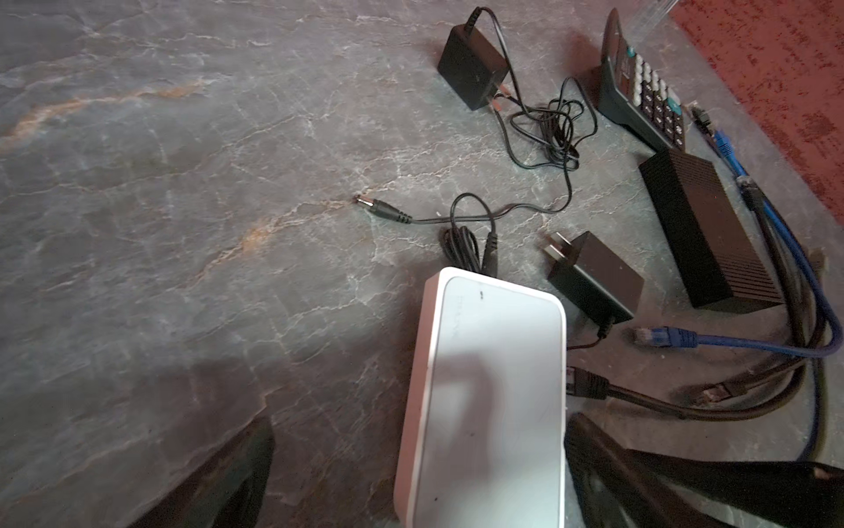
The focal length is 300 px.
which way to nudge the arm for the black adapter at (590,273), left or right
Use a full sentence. For alignment with the black adapter at (590,273), the direction of travel is right.
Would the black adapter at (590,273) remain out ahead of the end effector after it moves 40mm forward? yes
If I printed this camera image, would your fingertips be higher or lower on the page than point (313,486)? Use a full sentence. In the camera image, the fingertips appear higher than point (313,486).
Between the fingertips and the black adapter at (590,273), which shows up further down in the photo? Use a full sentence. The fingertips are further down in the photo.
